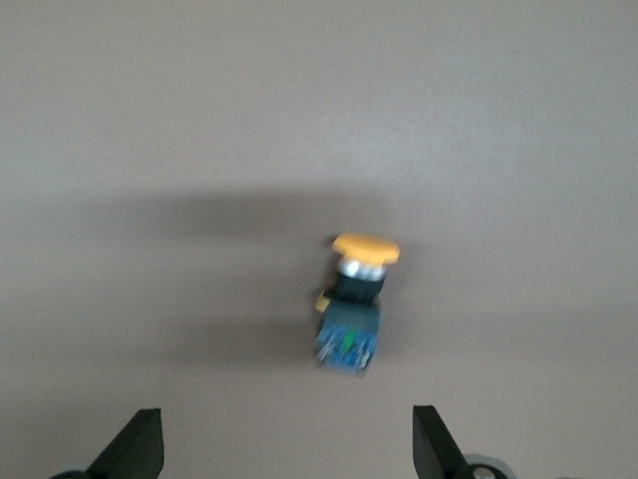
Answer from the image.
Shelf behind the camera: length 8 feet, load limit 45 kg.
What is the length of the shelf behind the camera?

8 feet

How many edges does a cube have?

A cube has 12 edges.

How far must I push the gripper forward so the fingertips line up with the button seen at (355, 308)? Roughly is fine.

4 inches

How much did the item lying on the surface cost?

Can't tell from the photo.

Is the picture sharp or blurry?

It's somewhat blurry, with soft details on the object.

am i left of the button seen at (355, 308)
Yes or no?

yes

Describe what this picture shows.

A push-button-like part with a yellow top and a blue lower section lies on a plain grey surface, with two dark gripper fingers at the bottom edge.

